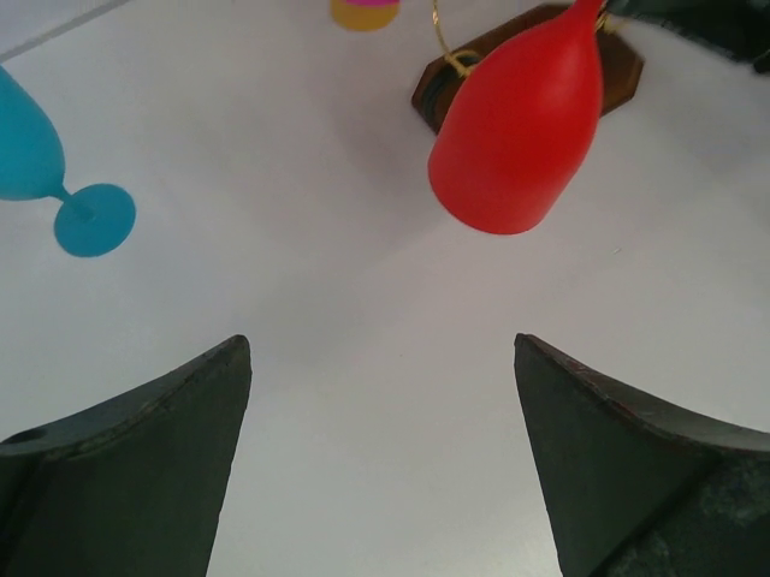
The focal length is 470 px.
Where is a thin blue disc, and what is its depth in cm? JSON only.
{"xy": [94, 221], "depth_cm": 42.4}
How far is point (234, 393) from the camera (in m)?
0.13
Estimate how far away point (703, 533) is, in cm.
6.3
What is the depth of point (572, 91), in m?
0.21
